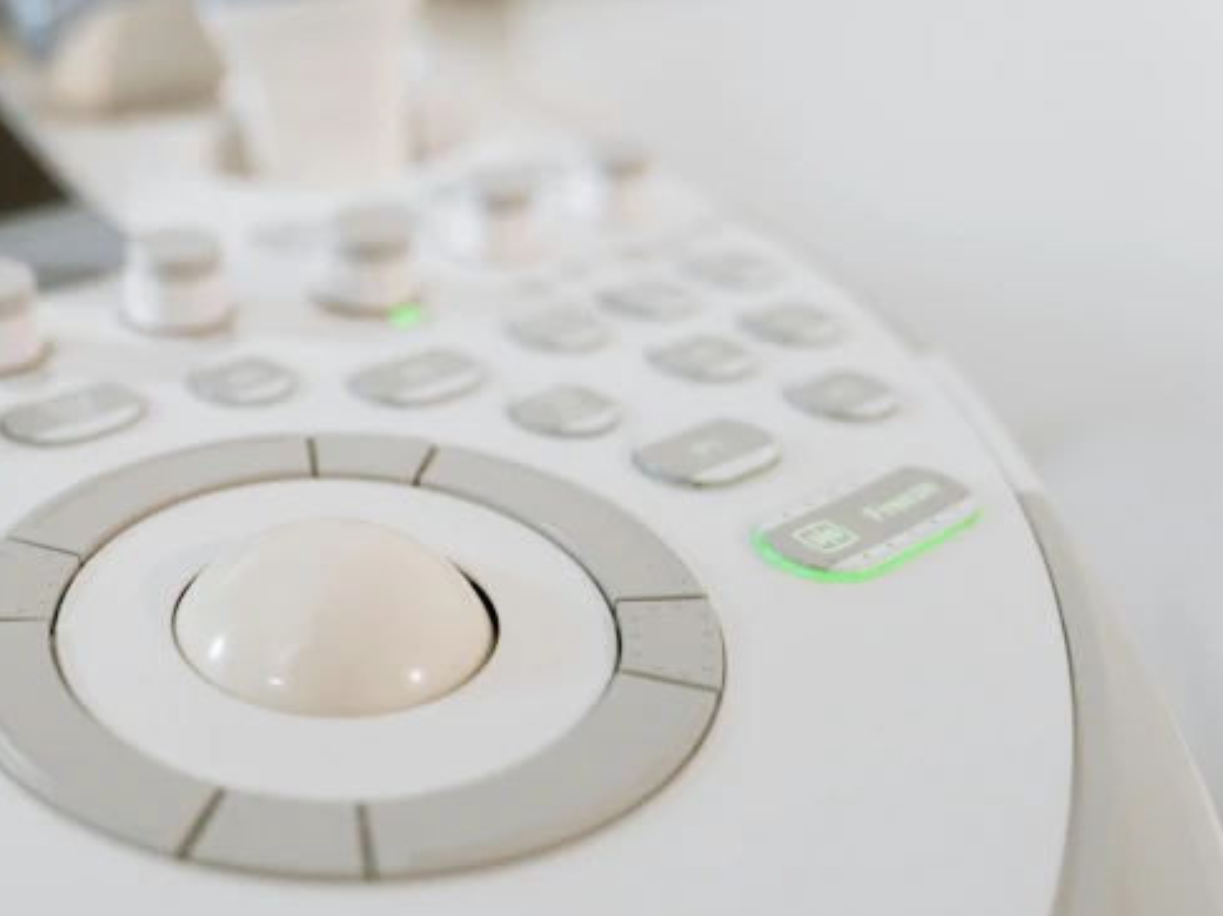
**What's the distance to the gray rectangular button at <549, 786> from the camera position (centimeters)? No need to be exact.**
30 centimeters

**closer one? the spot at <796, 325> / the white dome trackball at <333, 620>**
the white dome trackball at <333, 620>

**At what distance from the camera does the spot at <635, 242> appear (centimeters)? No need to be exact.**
46 centimeters

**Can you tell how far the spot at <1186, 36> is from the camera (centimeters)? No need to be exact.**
44 centimeters

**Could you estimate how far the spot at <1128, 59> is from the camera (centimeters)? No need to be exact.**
46 centimeters

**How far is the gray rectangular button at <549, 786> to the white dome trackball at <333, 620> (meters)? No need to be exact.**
0.04 meters

